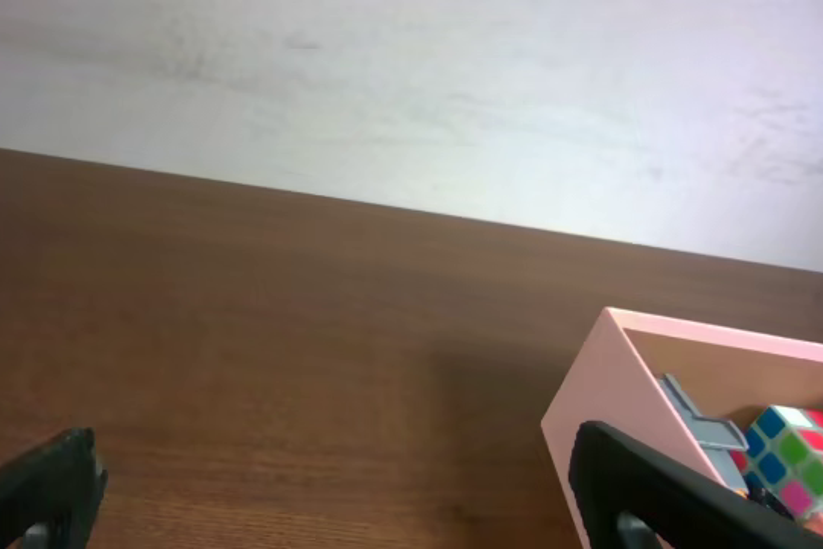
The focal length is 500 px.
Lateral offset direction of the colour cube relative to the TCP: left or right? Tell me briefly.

Confirmed: right.

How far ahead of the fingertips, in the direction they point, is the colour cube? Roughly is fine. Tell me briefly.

Approx. 14 cm.

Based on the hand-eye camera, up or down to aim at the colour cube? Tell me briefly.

Down, as the camera sees it.

